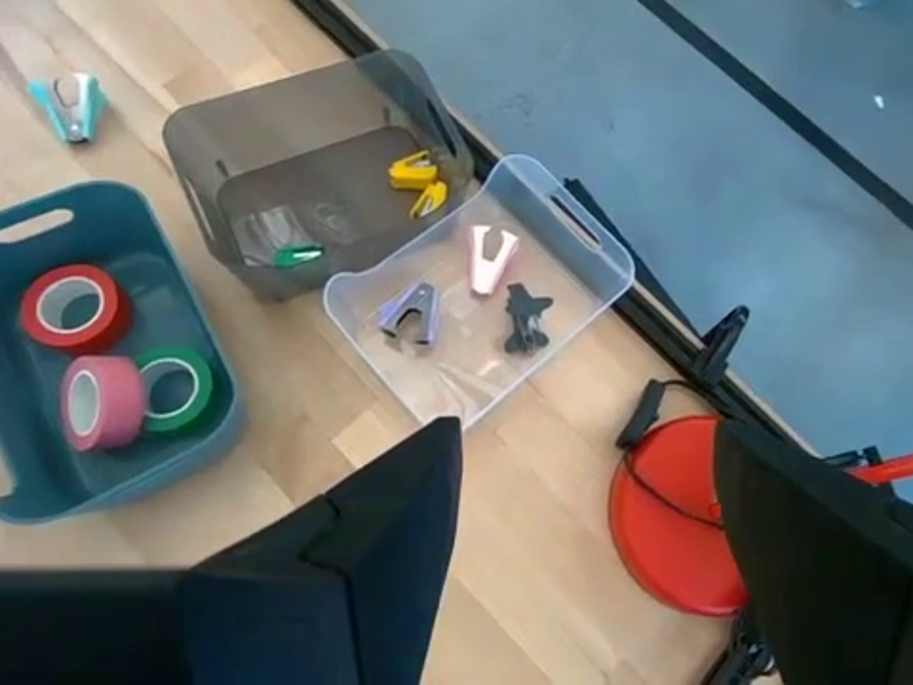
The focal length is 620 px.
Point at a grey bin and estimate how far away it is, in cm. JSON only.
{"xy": [282, 149], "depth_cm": 53.3}
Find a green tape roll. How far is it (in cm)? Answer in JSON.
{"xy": [168, 360], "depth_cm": 43.3}
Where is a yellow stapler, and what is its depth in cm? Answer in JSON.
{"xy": [413, 172], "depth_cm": 52.8}
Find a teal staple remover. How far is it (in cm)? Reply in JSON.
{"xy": [71, 97], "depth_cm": 51.8}
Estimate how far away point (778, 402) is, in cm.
147.6
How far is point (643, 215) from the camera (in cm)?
160.2
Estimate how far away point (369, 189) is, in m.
0.535
